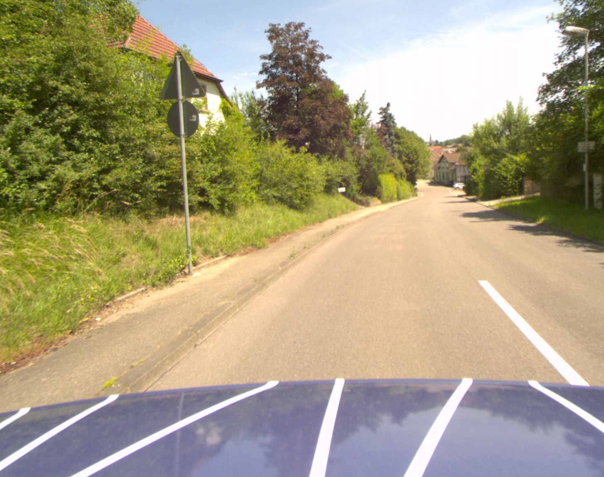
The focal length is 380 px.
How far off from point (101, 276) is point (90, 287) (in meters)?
0.62

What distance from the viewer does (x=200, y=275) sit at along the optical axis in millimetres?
7102

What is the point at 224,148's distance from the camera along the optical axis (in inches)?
406

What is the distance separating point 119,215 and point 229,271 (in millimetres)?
2367

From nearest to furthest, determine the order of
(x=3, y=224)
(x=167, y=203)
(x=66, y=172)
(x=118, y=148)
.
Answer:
(x=3, y=224)
(x=66, y=172)
(x=118, y=148)
(x=167, y=203)

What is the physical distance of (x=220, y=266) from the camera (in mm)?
7809

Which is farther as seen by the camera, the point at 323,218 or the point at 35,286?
the point at 323,218

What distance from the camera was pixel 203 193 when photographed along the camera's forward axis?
9.64m

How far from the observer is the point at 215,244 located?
8569 millimetres

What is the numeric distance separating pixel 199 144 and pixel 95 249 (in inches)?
166

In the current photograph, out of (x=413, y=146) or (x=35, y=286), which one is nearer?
(x=35, y=286)

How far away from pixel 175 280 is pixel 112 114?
11.7 ft

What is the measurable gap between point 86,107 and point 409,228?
10.5 meters

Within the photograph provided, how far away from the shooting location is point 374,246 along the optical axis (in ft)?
33.0

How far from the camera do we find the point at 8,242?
4.98m

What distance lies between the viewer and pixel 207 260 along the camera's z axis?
25.1ft

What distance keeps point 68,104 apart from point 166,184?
2655 mm

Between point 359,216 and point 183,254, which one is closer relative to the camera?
point 183,254

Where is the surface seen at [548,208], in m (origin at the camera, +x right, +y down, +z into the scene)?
(10.54, -1.27, 14.96)

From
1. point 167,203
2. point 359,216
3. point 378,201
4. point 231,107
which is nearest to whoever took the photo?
point 167,203

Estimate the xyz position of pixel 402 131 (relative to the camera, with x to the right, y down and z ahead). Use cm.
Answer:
(2073, -2159, 7270)

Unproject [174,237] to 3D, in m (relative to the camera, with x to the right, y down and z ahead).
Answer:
(-2.56, -0.08, 8.12)

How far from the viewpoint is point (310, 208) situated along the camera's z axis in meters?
16.8
